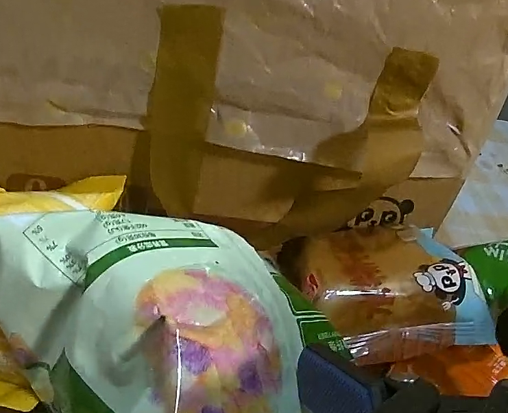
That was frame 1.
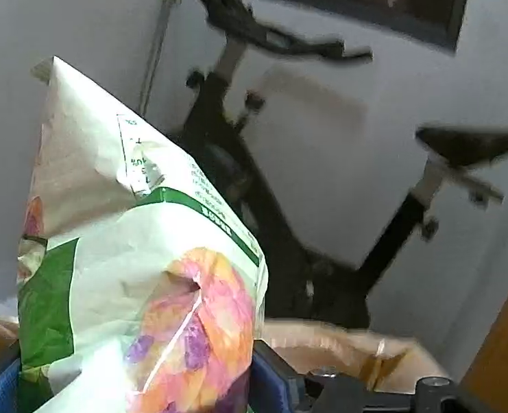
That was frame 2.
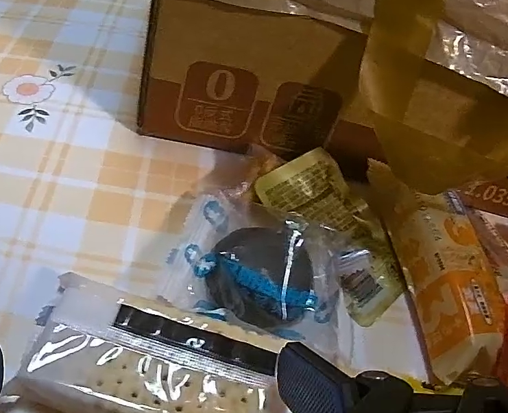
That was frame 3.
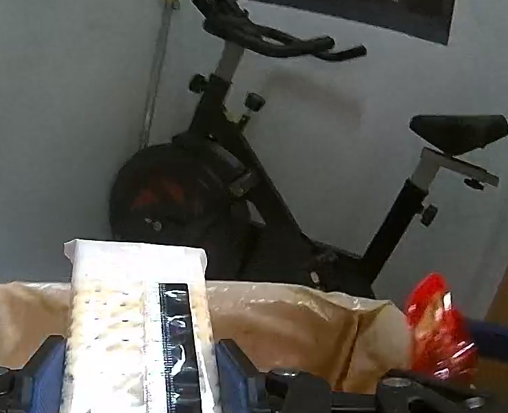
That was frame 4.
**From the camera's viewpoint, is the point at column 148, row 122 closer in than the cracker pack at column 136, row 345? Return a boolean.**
False

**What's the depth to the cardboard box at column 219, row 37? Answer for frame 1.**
22.2 cm.

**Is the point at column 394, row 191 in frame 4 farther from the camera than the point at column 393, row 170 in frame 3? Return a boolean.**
True

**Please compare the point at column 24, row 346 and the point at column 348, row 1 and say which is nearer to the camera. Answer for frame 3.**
The point at column 24, row 346.

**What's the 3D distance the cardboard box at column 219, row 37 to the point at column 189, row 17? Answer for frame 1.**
1.6 cm.

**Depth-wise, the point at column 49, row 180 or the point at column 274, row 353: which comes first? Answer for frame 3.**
The point at column 274, row 353.

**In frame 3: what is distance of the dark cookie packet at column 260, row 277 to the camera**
19.0 cm.

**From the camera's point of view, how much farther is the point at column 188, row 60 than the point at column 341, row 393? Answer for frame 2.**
146.1 cm.

